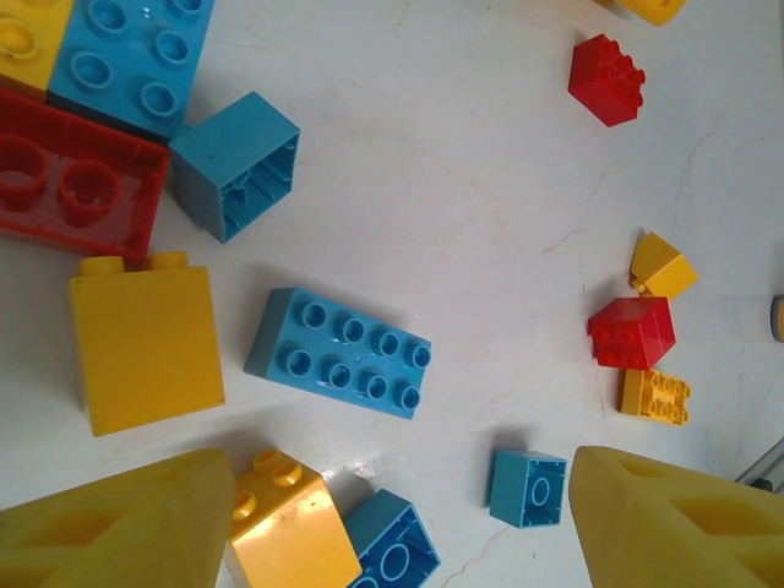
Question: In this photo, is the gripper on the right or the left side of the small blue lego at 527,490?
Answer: Left

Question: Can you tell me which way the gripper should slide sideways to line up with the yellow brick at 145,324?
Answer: Left

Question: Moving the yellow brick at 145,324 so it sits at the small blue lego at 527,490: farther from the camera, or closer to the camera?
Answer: Farther

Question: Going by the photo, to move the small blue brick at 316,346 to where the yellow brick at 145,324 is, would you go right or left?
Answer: Left

